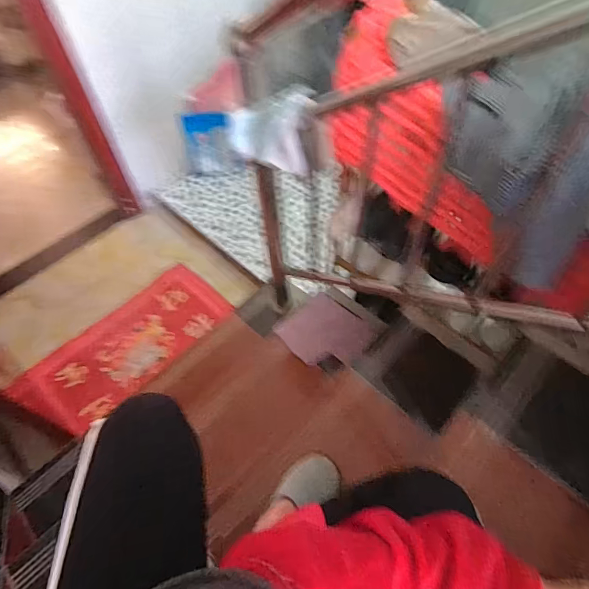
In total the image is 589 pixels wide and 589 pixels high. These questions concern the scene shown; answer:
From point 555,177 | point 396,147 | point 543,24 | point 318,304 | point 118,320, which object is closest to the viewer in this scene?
point 543,24

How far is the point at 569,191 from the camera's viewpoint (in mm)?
566

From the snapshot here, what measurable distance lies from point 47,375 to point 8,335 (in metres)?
0.236

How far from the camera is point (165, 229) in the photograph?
1.921 m

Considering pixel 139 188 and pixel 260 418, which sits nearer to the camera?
pixel 260 418

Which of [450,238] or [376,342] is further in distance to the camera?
[376,342]

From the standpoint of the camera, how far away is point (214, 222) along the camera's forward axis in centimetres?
189.3

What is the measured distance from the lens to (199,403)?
1.078 m

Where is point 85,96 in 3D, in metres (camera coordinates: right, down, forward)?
(-0.826, -0.782, 1.603)

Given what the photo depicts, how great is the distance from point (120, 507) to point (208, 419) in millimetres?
290

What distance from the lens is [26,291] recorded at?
1.717m

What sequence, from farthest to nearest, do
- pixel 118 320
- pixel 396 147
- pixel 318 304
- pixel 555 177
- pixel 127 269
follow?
1. pixel 127 269
2. pixel 118 320
3. pixel 318 304
4. pixel 396 147
5. pixel 555 177

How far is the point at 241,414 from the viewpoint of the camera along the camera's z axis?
104.8cm

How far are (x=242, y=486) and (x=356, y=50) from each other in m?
0.866

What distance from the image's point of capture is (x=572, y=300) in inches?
27.84

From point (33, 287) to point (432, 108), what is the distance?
67.85 inches

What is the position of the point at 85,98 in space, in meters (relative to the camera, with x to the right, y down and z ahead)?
(-0.827, -0.777, 1.606)

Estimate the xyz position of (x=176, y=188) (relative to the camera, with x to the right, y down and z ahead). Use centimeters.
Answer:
(-57.5, -51.9, 198.4)

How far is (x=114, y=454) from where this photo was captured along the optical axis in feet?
3.428

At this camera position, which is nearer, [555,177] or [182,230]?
[555,177]

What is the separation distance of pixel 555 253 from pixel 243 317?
0.964 meters

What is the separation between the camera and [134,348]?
159.1 cm

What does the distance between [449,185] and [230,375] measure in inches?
29.70
